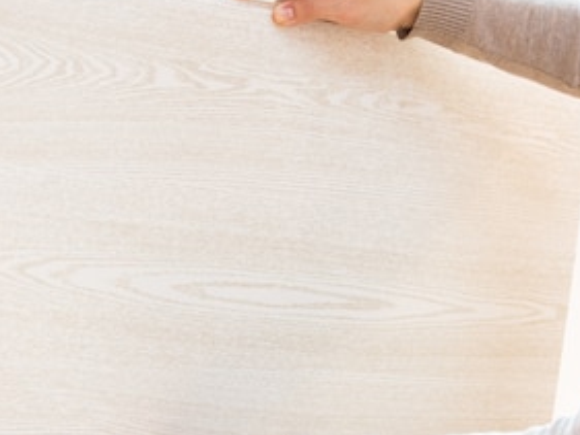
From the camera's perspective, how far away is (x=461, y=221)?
155 centimetres

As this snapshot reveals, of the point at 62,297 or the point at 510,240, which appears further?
the point at 510,240

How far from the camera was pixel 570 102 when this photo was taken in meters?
1.63

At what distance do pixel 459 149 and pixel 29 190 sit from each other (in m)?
0.50

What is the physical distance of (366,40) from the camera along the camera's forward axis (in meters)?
1.48

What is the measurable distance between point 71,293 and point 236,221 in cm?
19

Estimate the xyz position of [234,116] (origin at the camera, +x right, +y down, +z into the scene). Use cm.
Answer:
(-5, -10, 139)

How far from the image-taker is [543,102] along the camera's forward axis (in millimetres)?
1614

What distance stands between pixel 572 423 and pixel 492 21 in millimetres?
473

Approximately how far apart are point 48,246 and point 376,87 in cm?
40

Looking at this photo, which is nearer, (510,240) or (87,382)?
(87,382)

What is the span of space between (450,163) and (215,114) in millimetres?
294

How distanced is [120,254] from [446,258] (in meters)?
0.39

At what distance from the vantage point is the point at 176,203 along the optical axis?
135cm

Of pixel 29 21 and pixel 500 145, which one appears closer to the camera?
pixel 29 21

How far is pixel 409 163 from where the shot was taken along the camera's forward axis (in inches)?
59.4

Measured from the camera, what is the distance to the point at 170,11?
53.2 inches

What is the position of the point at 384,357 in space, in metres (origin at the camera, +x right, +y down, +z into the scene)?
(0.10, 0.15, 1.51)

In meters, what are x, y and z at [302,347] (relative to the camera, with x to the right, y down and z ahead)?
(0.01, 0.13, 1.45)

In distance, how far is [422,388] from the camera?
5.03ft

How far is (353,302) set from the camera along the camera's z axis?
1.48m
